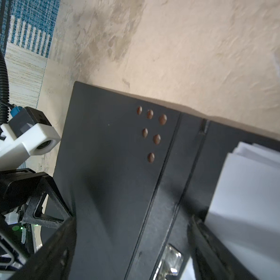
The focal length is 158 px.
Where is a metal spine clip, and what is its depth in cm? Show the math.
Location: (172, 261)
Edges: (160, 261), (180, 269)
Apparent size = √((180 − 160)² + (269 − 261)²) = 22 px
Physical size ≈ 1.4 cm
Distance from the camera = focal length × physical size ÷ apparent size = 158 × 1.4 ÷ 22 = 10.1 cm
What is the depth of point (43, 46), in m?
0.53
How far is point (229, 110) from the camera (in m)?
0.09
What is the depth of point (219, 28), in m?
0.10
